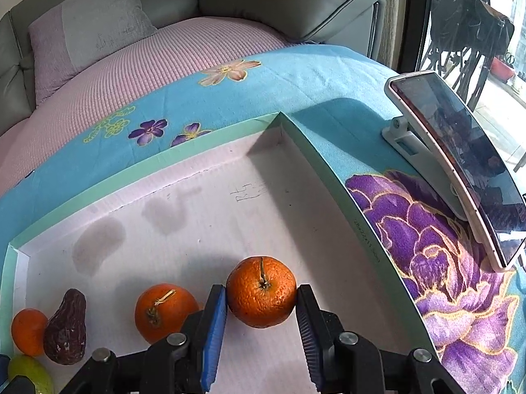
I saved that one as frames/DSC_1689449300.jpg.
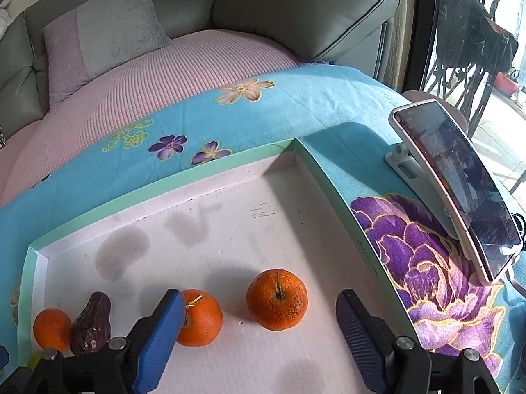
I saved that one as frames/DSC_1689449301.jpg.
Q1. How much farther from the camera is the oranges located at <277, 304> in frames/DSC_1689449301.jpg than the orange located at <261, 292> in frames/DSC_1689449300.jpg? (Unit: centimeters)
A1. 2.0 centimeters.

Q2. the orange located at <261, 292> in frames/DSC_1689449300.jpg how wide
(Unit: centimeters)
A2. 3.2 centimeters.

